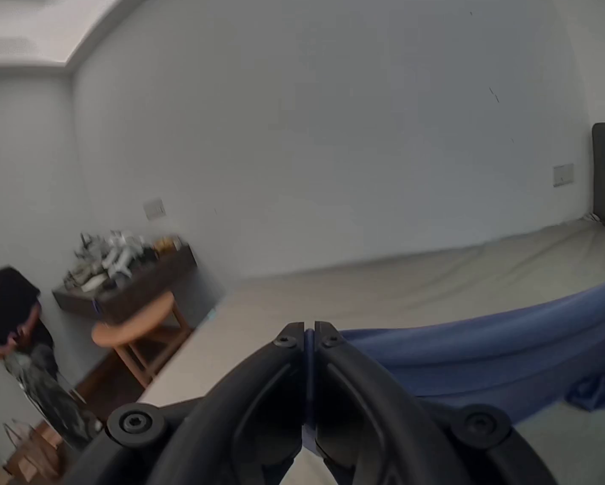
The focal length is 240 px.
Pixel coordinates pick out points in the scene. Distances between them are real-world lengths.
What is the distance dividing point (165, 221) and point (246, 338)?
88.0cm

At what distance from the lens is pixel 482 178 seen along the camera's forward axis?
811 millimetres

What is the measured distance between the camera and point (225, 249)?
1.228 m

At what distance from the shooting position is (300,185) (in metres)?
1.008

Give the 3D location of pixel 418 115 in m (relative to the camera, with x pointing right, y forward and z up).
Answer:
(0.456, 0.786, 0.491)

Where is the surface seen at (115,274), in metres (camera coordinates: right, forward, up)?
(-0.868, 0.911, -0.170)

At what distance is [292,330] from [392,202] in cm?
94.3

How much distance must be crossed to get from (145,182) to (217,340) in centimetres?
99.9

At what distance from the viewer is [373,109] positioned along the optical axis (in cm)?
82.1

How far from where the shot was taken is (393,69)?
2.412ft

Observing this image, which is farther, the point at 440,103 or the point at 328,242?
the point at 328,242

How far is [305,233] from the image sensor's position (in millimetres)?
1089

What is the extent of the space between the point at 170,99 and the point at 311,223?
3.173 ft

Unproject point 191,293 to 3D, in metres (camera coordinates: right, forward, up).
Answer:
(-0.706, 1.432, -0.338)

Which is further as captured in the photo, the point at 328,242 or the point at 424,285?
the point at 328,242

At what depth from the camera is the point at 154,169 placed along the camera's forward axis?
115.1 centimetres

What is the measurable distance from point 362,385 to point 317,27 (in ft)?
3.707

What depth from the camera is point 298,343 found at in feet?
0.307

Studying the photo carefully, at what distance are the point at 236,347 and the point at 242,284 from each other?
46.7 cm

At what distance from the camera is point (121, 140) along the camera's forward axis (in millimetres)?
1136

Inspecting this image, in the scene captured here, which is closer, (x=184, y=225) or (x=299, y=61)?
(x=299, y=61)
